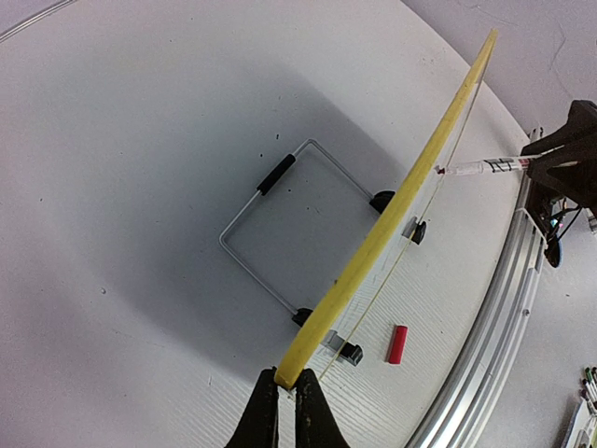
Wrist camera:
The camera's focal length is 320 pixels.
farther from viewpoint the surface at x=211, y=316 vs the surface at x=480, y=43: the surface at x=480, y=43
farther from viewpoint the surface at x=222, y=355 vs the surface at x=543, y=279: the surface at x=543, y=279
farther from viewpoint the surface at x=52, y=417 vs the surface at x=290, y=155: the surface at x=290, y=155
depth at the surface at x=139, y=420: 20.5 cm
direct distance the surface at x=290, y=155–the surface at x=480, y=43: 57.9 cm
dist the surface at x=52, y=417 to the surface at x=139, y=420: 8.1 cm
